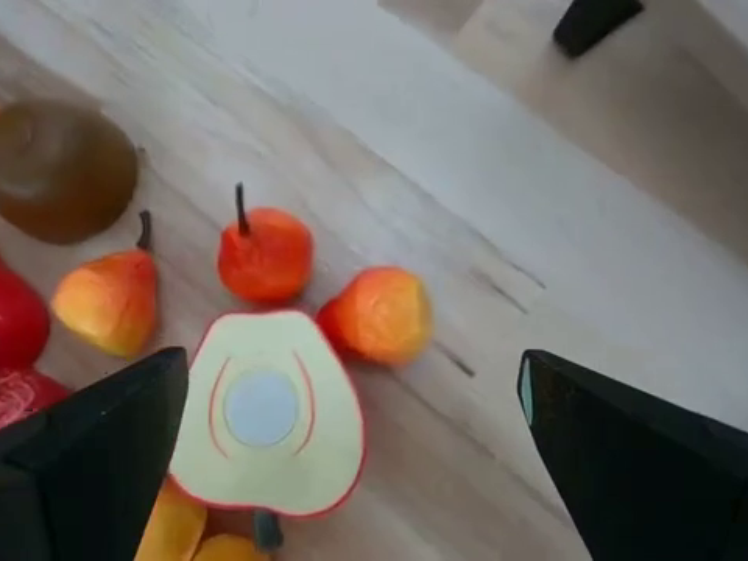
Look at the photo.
To open up the sideways distance to the orange-yellow pear, should the arm shift left or right as seen by the wrist camera?
Answer:
right
Putting the orange-yellow pear and the peach-coloured fruit at (x=381, y=314) in a lunchbox without changing their sideways order in the image, on which side does the orange-yellow pear end up: right or left?
Answer:
left
If a printer prints this photo starting from its top edge, which of the halved apple or the peach-coloured fruit at (x=381, y=314) gets printed first?
Answer:
the peach-coloured fruit
Would you need to subtract from the brown kiwi's x-coordinate to reach the centre's x?
Answer:
no
From the camera's view, which side of the gripper, left or right, is opposite the side the brown kiwi is on?
Answer:
right
Is it accurate to tell a viewer of this photo that the peach-coloured fruit at (x=381, y=314) sits on the right side of the halved apple?
Answer:
yes
